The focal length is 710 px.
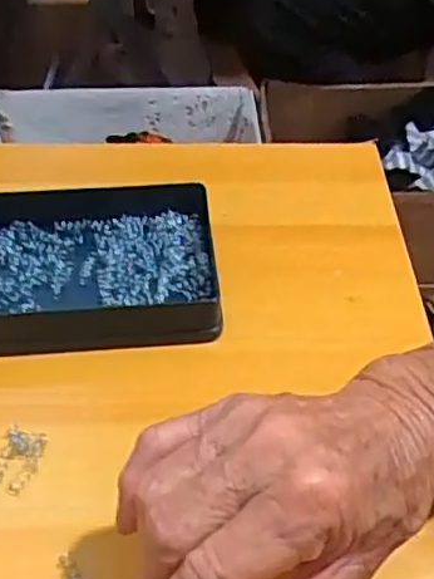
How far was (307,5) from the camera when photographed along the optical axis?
979mm

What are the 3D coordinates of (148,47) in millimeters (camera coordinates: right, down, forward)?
(-136, -480, 1403)

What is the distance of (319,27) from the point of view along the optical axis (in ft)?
3.37

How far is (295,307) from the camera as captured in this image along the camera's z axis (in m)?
0.43

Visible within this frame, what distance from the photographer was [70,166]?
0.52 m

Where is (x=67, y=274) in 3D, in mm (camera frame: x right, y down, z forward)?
(-92, -9, 435)

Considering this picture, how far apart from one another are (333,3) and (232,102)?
0.20 m

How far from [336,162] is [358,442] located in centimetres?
31.8

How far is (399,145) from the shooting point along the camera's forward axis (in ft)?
3.36

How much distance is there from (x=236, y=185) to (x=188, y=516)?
31.2cm

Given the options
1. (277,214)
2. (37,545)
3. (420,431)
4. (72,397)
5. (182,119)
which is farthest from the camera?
(182,119)

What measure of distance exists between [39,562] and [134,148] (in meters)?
0.31

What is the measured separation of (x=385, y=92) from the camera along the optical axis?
3.480 ft

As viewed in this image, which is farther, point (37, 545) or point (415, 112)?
point (415, 112)

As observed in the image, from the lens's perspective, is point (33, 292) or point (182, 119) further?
point (182, 119)

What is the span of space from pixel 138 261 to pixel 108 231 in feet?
0.12

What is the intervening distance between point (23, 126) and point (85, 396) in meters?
0.78

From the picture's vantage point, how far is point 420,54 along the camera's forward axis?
1.14 metres

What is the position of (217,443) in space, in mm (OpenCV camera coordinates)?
(0, 56, 256)

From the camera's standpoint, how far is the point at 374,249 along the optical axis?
0.46 metres

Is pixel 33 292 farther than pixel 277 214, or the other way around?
pixel 277 214

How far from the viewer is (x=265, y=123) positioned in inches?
41.23

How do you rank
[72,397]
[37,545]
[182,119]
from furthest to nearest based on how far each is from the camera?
1. [182,119]
2. [72,397]
3. [37,545]
